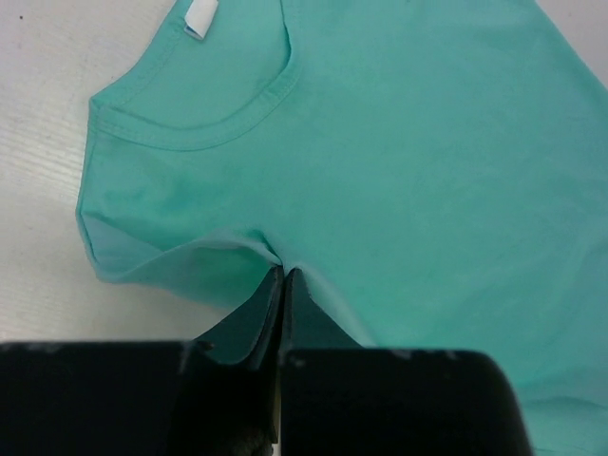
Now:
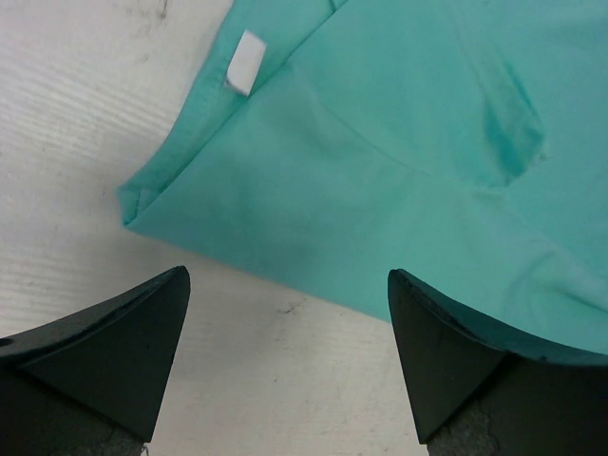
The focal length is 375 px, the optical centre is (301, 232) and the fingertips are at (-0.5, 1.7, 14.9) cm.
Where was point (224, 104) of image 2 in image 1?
[183, 45]
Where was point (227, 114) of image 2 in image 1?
[185, 51]
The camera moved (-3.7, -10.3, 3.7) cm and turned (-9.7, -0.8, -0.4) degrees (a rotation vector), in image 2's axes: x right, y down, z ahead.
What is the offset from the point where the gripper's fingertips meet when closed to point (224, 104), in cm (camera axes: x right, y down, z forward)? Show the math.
Match in image 1: (183, 45)
Lens distortion: small
Without the rotation = (183, 45) rotated by (9.7, 0.8, 0.4) degrees = (178, -42)
Disparity in y = -42 - 104 = -146 px
Pixels from centre = -42 - 232 = -274 px
Depth = (focal length × move down - pixels from centre × move ahead) / disparity = (375 × (-10.3) - (-274) × 3.7) / (-146) = (-3862.5 - (-1013.8)) / (-146) = -2848.7 / (-146) = 19.5 cm
Right of the camera = (x - centre x) × depth / focal length = (224 - 301) × 19.5 / 375 = -4.0 cm
Down from the camera = (y - centre y) × depth / focal length = (104 - 232) × 19.5 / 375 = -6.7 cm
Offset = (right, down, depth) - fingertips = (-4.0, -6.7, 19.5) - (-0.5, 1.7, 14.9) = (-3.5, -8.4, 4.6) cm
Between the fingers? no
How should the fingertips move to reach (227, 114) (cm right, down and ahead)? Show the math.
Match in image 1: (185, 51)
Lens distortion: small
Without the rotation = (185, 51) rotated by (9.7, 0.8, 0.4) degrees = (180, -35)
Disparity in y = -35 - 114 = -149 px
Pixels from centre = -35 - 232 = -267 px
Depth = (focal length × move down - pixels from centre × move ahead) / disparity = (375 × (-10.3) - (-267) × 3.7) / (-149) = (-3862.5 - (-987.9)) / (-149) = -2874.6 / (-149) = 19.3 cm
Right of the camera = (x - centre x) × depth / focal length = (227 - 301) × 19.3 / 375 = -3.8 cm
Down from the camera = (y - centre y) × depth / focal length = (114 - 232) × 19.3 / 375 = -6.1 cm
Offset = (right, down, depth) - fingertips = (-3.8, -6.1, 19.3) - (-0.5, 1.7, 14.9) = (-3.3, -7.8, 4.4) cm
Between the fingers? no
